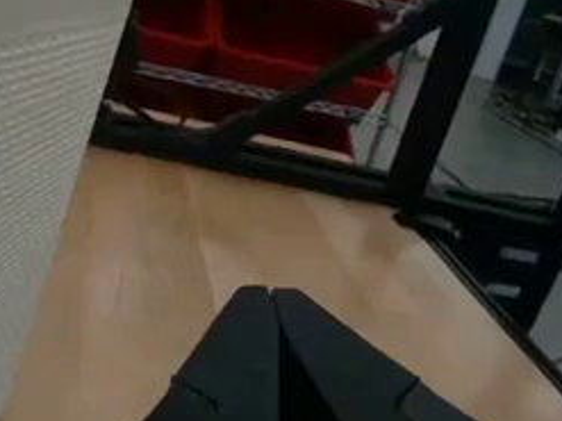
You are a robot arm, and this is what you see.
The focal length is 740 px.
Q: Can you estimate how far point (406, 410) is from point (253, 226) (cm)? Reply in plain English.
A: Point (253, 226) and point (406, 410) are 56.8 cm apart.
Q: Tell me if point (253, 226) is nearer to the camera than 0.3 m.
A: no
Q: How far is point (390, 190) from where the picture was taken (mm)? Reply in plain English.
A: The camera is separated from point (390, 190) by 806 mm.
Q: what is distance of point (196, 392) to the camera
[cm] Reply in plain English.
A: From where the picture was taken, point (196, 392) is about 7.2 cm away.
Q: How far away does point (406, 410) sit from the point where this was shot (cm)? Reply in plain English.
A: From the lens, point (406, 410) is about 7.0 cm away.
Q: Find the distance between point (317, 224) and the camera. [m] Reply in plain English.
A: Seen from the camera, point (317, 224) lies at a depth of 0.692 m.
